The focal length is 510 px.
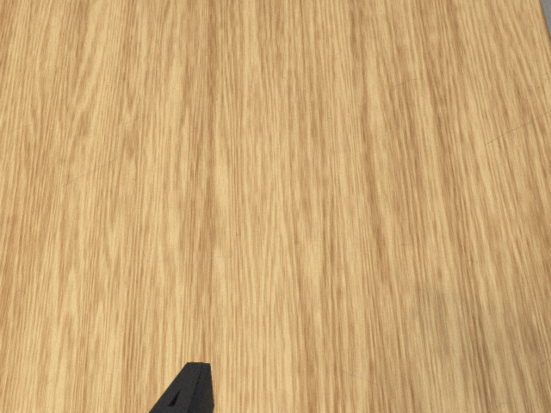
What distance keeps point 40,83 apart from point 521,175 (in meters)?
0.30

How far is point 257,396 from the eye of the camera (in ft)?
0.81

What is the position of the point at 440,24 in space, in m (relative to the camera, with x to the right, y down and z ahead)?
(0.098, -0.108, 0.301)

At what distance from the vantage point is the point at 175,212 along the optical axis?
0.29 m

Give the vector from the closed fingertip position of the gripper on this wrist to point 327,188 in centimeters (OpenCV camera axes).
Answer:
(-0.7, -5.9, 14.0)

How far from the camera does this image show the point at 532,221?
9.98 inches

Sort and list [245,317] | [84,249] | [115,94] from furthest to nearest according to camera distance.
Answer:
[115,94]
[84,249]
[245,317]

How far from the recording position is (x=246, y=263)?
27.1cm

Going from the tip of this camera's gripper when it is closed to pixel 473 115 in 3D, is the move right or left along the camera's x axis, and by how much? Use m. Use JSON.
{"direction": "right", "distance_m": 0.074}

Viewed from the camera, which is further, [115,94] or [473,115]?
[115,94]

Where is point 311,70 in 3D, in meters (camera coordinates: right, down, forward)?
(0.021, -0.082, 0.306)

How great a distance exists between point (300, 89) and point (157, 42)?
0.10 m

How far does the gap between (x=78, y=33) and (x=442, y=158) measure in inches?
9.98

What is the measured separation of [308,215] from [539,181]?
11.9 cm

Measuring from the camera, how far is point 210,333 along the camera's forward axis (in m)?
0.26

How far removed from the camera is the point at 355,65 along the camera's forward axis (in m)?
0.30

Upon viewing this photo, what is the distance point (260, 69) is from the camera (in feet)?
1.02

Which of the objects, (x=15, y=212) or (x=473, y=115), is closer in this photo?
(x=473, y=115)

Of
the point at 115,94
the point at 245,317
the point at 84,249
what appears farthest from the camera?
the point at 115,94

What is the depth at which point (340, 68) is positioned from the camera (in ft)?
0.99

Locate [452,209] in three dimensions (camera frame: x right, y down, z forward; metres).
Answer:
(0.091, 0.002, 0.262)

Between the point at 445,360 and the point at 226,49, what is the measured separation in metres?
0.22

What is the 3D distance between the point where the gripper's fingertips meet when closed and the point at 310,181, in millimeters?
157

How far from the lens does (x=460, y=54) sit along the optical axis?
0.29 m

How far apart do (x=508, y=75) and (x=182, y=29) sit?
20.2cm
